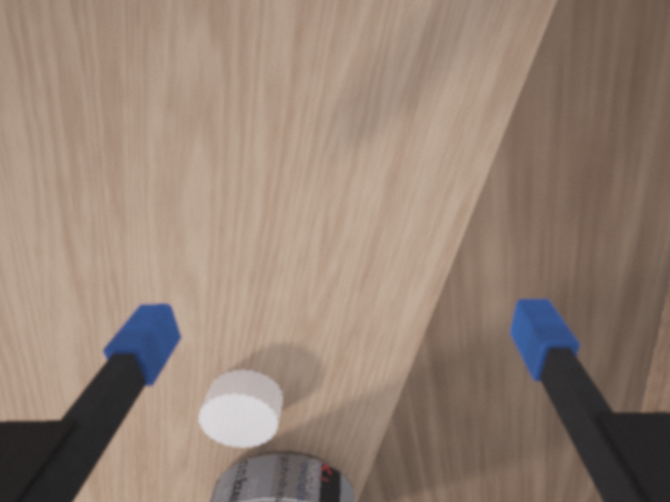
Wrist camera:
In this photo, of the point at (307, 81) and the point at (145, 239), the more distant one is the point at (145, 239).
The camera's distance to the point at (488, 19) comes out to 11 cm.
Checking the point at (639, 331) against the point at (217, 183), the one with less depth is the point at (217, 183).
The estimated depth of the cap at pixel (242, 408) from the camera is 16 cm.
Of the point at (658, 298) and the point at (460, 87), the lower depth value goes to the point at (460, 87).
A string stretched from the point at (658, 298) to the cap at pixel (242, 408) would measure 18 cm.
Measured point to point, the point at (307, 81) and the point at (639, 331) are 17 cm apart.
